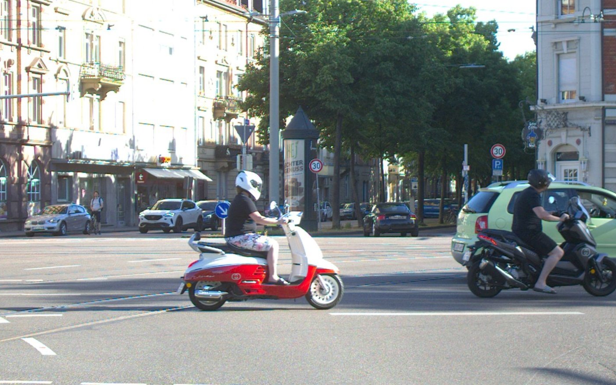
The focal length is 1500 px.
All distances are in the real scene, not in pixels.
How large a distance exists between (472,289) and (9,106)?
2150 inches

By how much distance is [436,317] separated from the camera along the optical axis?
55.1 ft

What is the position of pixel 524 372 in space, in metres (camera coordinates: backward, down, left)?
(-12.18, 1.45, -1.76)

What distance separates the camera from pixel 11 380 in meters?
11.1

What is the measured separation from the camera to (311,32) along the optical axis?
6790 centimetres

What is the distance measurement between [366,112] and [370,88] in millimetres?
3236

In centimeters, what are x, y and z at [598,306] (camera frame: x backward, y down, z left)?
(-1842, 139, -356)

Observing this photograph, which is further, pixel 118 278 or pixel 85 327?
pixel 118 278

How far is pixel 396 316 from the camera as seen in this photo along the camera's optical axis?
661 inches

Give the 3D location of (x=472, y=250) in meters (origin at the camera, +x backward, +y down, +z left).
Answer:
(-19.22, 0.74, -2.11)

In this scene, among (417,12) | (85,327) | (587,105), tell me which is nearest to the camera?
(85,327)

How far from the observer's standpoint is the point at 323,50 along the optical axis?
67513mm

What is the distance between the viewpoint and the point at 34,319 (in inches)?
630

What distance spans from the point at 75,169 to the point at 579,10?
27.9 m

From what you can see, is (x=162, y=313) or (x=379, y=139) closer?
(x=162, y=313)

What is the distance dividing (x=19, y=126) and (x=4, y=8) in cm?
566

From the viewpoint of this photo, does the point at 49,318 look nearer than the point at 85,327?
No

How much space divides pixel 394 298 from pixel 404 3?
50875mm

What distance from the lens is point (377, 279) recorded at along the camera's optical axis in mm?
22856

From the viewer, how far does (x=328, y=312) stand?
56.5 ft

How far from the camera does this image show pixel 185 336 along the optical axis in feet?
47.2

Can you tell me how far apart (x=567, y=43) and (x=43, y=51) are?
2768 cm

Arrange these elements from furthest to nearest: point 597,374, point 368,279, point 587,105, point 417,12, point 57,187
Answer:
point 57,187, point 417,12, point 587,105, point 368,279, point 597,374
